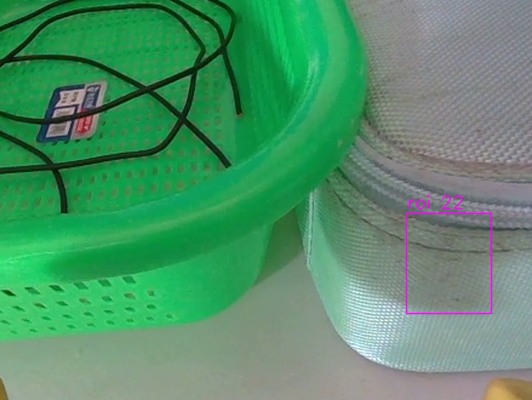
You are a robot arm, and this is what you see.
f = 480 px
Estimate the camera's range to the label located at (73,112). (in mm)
Approximately 280 mm
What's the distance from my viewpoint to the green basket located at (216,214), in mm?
Approximately 95 mm
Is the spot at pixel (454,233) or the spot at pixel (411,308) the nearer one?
The spot at pixel (454,233)
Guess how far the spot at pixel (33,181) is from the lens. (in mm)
Approximately 242 mm
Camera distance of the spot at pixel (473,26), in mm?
Approximately 144 mm
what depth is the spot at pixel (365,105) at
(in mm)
Approximately 118 mm
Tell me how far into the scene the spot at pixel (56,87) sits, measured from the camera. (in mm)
Approximately 300 mm
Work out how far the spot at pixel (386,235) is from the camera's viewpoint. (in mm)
Approximately 116 mm
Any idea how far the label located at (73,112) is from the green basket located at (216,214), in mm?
Approximately 219 mm
